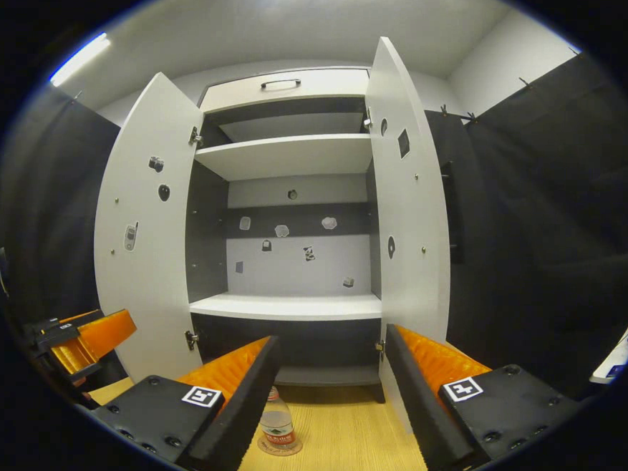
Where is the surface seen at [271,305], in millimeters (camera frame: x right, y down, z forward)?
(-121, 219, 602)

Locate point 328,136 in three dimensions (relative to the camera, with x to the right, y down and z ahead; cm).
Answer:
(3.5, -29.5, 55.0)

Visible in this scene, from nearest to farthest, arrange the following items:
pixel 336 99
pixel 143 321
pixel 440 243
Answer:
pixel 440 243 < pixel 143 321 < pixel 336 99

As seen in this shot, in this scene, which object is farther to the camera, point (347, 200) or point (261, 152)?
point (347, 200)

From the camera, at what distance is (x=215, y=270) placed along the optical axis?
0.711 metres

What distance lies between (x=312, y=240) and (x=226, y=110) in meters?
0.585

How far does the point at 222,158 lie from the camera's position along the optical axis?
2.019ft

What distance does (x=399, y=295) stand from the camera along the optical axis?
0.378m

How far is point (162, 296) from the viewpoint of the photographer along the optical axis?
425mm

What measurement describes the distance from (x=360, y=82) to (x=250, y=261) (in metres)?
0.778

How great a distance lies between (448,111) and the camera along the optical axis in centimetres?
108.9

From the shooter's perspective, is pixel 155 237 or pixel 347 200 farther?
pixel 347 200

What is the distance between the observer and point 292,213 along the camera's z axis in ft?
2.715

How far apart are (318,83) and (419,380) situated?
29.57 inches

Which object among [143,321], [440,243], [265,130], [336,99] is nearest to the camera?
[440,243]

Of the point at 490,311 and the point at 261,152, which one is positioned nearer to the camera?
the point at 261,152

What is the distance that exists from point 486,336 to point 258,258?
3.985ft

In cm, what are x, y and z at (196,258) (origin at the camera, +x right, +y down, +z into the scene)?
(-34.2, 7.3, 60.2)

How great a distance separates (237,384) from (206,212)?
67.4 cm

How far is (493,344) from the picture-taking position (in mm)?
784

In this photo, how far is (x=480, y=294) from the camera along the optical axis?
34.92 inches

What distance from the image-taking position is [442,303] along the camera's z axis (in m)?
0.228

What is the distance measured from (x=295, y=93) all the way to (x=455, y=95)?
1984 mm
